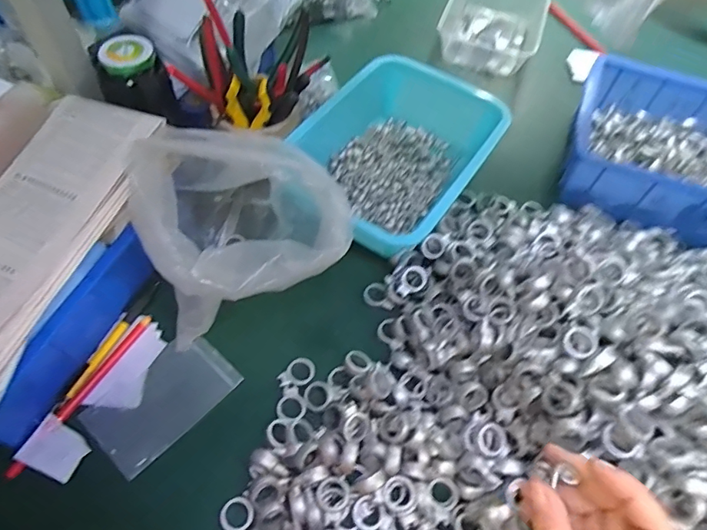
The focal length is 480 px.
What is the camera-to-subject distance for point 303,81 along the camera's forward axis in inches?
20.05

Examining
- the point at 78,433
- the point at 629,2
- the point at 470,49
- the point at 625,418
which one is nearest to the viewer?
the point at 629,2

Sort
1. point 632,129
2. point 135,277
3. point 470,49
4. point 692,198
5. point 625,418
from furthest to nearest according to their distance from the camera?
point 470,49 > point 632,129 > point 692,198 > point 135,277 > point 625,418

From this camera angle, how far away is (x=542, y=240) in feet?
1.66

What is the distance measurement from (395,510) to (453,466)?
6.2cm

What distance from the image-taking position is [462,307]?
0.48 metres

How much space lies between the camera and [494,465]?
0.40 metres

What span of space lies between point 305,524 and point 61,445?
224mm

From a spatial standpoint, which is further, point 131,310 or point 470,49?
point 470,49

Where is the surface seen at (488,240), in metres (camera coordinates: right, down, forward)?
(0.146, -0.026, 0.521)

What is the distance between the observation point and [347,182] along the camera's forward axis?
590 millimetres

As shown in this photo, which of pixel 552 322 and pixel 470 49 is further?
pixel 470 49

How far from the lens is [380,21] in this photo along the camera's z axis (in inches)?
31.97

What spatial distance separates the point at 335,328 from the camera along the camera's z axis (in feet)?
1.63

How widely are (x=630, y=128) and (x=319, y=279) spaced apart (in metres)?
0.45

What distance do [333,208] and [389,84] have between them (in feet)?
1.00

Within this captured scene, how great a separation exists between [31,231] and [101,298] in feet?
0.29

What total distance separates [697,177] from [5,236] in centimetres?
74.9

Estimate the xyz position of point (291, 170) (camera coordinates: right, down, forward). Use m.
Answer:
(-0.051, -0.078, 0.397)

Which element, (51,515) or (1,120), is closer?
(51,515)

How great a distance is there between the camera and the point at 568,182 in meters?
0.59

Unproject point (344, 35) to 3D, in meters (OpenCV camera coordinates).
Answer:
(-0.015, -0.387, 0.809)

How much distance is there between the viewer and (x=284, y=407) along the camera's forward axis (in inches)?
17.33
